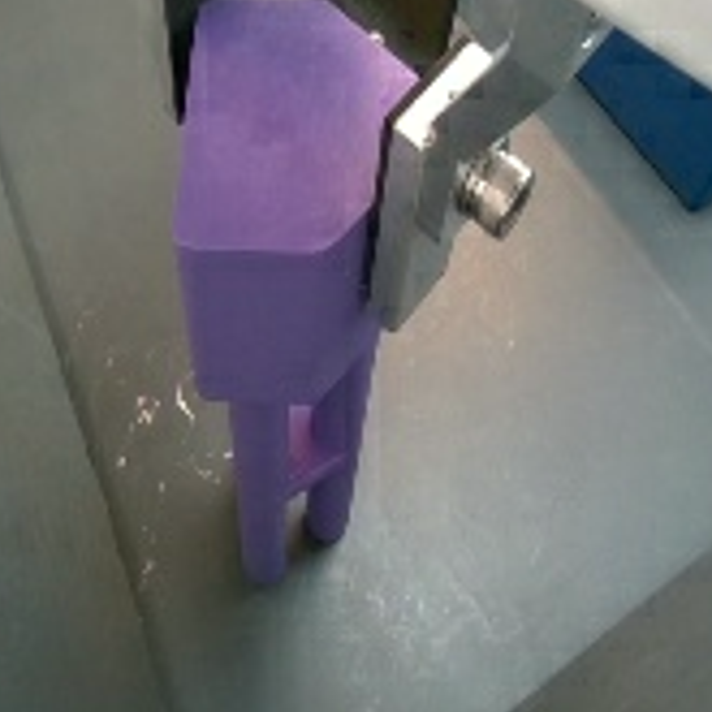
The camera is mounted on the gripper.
In this photo, of the spot at pixel (632, 166) and the spot at pixel (261, 601), the one closer to the camera is the spot at pixel (261, 601).
In this photo, of the spot at pixel (204, 459) and the spot at pixel (317, 166), the one closer to the camera is the spot at pixel (317, 166).
In this photo, of the spot at pixel (58, 161) and the spot at pixel (351, 226), the one closer to the camera is the spot at pixel (351, 226).
Along the camera's viewing axis, the spot at pixel (571, 683) is 23.1 cm out.
A straight line from the spot at pixel (632, 166) to the spot at pixel (58, 161) would be 28.3 cm long.
